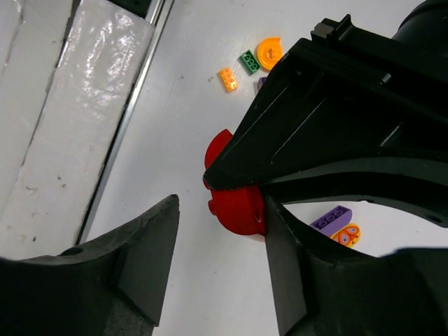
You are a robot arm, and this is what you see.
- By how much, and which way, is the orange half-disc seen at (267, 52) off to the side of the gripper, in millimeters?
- Something like 60 mm right.
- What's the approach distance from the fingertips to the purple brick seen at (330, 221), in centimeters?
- About 13.6 cm.
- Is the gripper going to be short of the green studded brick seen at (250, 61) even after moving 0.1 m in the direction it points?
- Yes.
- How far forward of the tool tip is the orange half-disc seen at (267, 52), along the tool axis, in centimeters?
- 31.1 cm along the approach axis.
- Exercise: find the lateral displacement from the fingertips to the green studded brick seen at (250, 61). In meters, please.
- About 0.033 m right, I think.
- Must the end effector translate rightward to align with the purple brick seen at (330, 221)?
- Yes.
